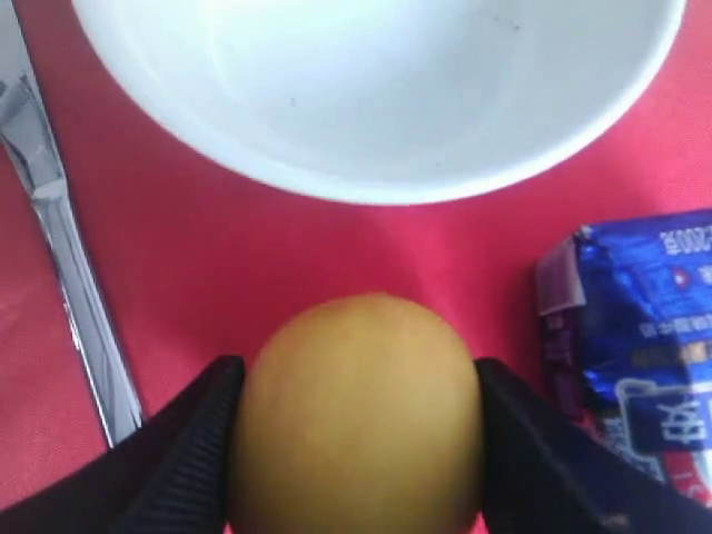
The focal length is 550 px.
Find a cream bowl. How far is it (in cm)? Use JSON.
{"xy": [378, 90], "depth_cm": 15.5}
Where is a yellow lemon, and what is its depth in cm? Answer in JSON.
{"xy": [358, 435], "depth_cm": 8.3}
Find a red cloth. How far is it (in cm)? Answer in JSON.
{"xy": [224, 256], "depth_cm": 14.8}
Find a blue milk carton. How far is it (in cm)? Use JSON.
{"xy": [640, 323], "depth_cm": 10.8}
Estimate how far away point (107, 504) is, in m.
0.063
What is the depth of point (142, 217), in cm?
15.0
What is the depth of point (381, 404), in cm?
8.5
